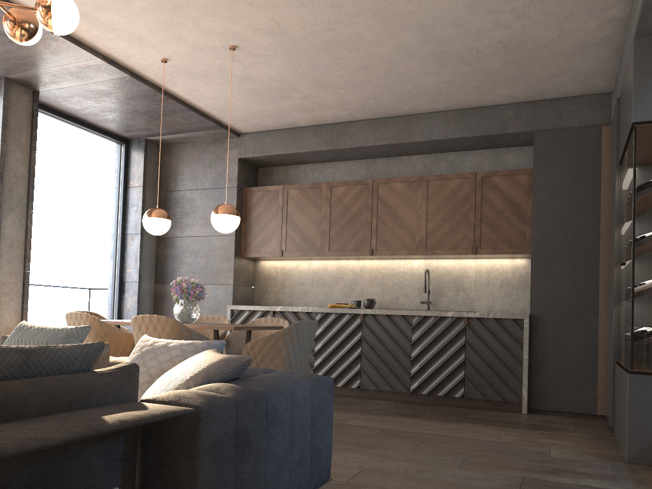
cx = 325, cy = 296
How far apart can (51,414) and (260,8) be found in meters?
3.48

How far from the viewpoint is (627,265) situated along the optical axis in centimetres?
389

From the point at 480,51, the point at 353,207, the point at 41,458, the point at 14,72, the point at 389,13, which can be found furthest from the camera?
the point at 353,207

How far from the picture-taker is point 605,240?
522 centimetres

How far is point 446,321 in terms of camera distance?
5710 mm

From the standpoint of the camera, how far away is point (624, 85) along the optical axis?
13.8 feet

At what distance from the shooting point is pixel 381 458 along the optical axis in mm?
3488

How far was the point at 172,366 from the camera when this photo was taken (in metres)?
2.66

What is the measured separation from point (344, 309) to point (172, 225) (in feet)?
8.73

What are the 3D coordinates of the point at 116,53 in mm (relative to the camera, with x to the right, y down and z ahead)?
(-1797, -2081, 4831)

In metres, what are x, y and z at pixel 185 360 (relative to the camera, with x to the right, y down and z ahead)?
(-0.62, 0.29, 2.50)

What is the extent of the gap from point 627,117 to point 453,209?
2160 millimetres

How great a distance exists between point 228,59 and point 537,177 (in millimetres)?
3090

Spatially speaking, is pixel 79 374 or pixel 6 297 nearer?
pixel 79 374

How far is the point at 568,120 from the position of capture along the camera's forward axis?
5.40 metres

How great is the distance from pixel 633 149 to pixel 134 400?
3.46m

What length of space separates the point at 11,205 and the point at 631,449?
18.4 ft

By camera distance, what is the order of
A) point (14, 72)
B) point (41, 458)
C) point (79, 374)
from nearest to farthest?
point (41, 458) < point (79, 374) < point (14, 72)

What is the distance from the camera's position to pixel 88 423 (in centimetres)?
142

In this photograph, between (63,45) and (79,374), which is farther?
(63,45)

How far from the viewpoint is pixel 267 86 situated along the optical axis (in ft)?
17.8

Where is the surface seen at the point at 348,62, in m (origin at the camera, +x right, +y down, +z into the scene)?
(0.19, -2.01, 4.84)

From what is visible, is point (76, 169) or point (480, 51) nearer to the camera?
point (480, 51)
